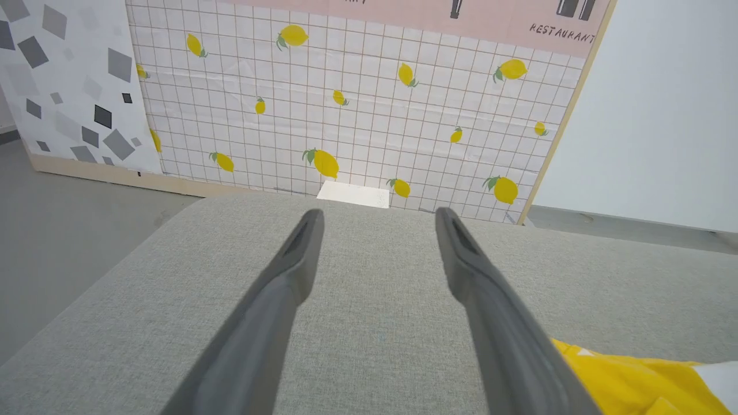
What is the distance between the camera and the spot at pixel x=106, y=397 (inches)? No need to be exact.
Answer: It's roughly 7 in from the lens.
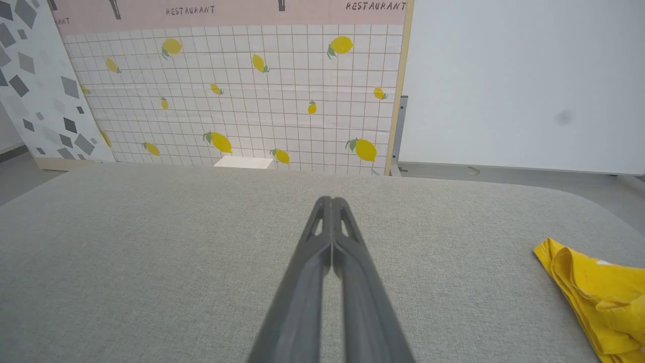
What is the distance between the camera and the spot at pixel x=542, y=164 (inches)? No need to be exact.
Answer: It's roughly 41 in from the lens.
